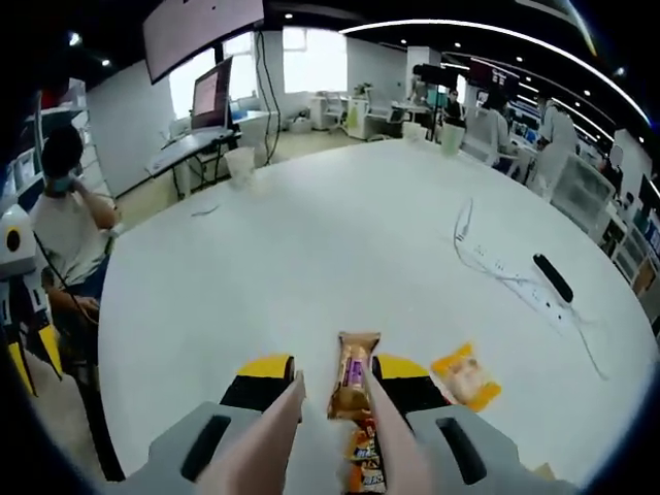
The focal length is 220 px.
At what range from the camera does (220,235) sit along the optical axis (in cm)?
32.7

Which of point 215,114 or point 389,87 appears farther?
point 389,87

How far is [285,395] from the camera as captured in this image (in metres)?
0.066

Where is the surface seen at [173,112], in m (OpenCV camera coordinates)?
(-2.721, -2.431, 2.368)

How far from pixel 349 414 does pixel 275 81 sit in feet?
16.069

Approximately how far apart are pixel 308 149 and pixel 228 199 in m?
2.978

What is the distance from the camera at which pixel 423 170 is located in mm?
521

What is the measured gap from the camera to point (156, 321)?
205 mm

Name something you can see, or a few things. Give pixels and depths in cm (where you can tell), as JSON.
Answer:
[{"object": "orange-red packet", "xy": [364, 465]}, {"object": "cup", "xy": [239, 163], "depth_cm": 41.6}, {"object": "white cable", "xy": [457, 243]}, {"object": "orange-yellow packet", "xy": [465, 377], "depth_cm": 15.1}, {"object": "seated person", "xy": [65, 222]}, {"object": "black bar", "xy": [553, 276]}]

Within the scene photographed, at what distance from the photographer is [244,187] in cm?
45.4

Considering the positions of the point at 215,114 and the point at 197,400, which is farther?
the point at 215,114

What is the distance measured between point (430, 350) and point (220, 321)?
8.99 inches

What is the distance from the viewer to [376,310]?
8.97 inches

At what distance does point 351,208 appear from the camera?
0.373m

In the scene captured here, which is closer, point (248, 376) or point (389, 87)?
point (248, 376)

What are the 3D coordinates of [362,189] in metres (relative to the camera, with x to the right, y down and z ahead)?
(0.059, -0.134, 0.428)

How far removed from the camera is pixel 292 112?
383.5 cm

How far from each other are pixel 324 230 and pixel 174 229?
30.1 cm
